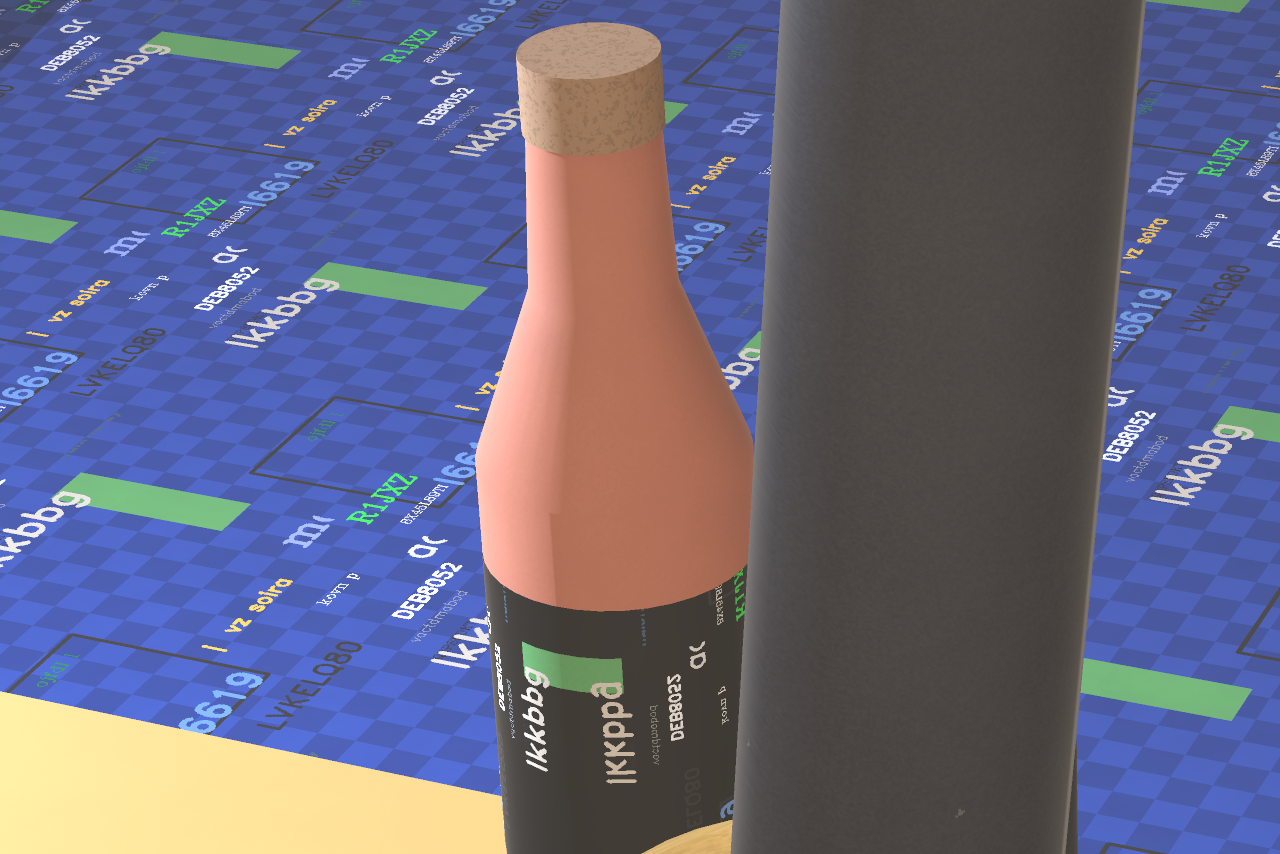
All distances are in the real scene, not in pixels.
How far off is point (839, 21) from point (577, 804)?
1.466 ft

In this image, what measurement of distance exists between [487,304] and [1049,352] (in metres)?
2.390

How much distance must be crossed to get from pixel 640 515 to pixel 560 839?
0.085m

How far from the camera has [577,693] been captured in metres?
0.981

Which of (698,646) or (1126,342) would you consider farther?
(1126,342)

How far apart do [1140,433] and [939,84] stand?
221.3cm

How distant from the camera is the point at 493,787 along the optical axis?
8.016 ft

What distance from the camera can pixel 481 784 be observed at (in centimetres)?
244.7

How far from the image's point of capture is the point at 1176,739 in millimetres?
2449

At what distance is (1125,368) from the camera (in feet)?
9.315

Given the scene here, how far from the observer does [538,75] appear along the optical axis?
93.3 cm

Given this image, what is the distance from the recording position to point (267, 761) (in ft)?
3.752

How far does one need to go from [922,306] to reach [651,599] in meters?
0.396

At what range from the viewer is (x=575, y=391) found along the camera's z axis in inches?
37.65

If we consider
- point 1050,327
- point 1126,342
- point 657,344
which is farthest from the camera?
point 1126,342

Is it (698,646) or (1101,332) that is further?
(698,646)

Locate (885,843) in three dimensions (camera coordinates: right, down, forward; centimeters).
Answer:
(3.3, 5.6, 61.1)

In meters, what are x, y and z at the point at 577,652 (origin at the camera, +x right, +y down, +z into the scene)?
(-0.013, 0.048, 0.976)

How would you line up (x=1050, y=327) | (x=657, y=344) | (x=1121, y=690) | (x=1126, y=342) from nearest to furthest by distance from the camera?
(x=1050, y=327)
(x=657, y=344)
(x=1121, y=690)
(x=1126, y=342)

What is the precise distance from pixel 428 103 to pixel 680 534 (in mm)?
2321

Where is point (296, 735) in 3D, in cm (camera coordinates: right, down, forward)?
(-18.8, 16.9, 250.2)

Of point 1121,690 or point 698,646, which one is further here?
point 1121,690

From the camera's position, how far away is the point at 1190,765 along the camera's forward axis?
242.5 cm
